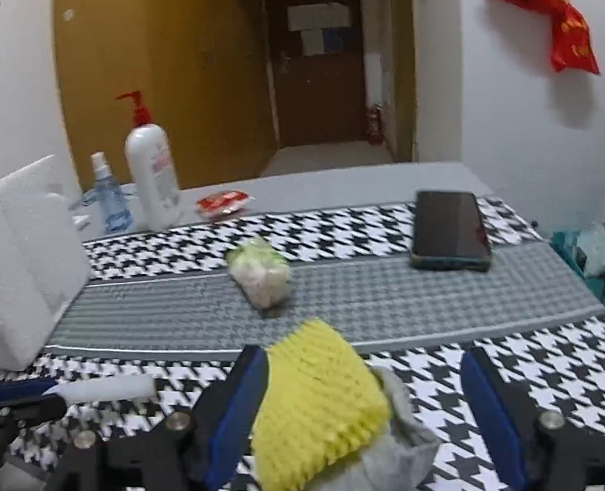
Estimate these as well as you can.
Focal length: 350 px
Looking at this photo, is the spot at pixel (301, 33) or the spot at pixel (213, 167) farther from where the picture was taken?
spot at pixel (301, 33)
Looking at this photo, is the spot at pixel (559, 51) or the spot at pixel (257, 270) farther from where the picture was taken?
spot at pixel (559, 51)
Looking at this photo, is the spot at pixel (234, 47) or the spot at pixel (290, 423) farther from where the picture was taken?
spot at pixel (234, 47)
